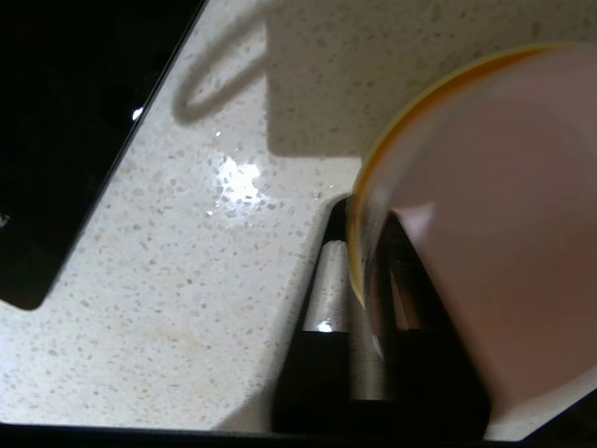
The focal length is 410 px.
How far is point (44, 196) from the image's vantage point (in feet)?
0.61

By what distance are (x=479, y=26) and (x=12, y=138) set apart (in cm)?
19.5

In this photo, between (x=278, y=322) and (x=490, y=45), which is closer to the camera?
(x=490, y=45)

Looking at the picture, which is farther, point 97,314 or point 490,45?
point 97,314

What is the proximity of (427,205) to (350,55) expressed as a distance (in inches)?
2.64

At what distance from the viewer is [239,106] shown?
170 mm

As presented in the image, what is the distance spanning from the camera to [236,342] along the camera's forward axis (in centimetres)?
22.6

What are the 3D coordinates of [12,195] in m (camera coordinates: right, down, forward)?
(-0.126, -0.012, 0.185)

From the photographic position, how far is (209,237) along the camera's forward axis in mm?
198

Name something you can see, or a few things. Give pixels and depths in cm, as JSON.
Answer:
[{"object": "yellow bowl", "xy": [536, 191], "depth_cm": 15.6}, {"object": "pink bowl", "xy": [545, 218], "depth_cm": 15.9}]

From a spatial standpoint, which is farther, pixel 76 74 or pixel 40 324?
pixel 40 324

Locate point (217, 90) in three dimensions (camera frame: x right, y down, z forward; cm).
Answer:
(-3.3, -5.4, 16.8)

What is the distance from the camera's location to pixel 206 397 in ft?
0.81

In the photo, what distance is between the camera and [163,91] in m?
0.17

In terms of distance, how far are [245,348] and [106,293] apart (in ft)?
0.26

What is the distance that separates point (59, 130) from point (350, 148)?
12.2cm

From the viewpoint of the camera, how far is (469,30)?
6.07 inches

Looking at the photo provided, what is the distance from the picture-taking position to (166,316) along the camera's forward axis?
219 mm
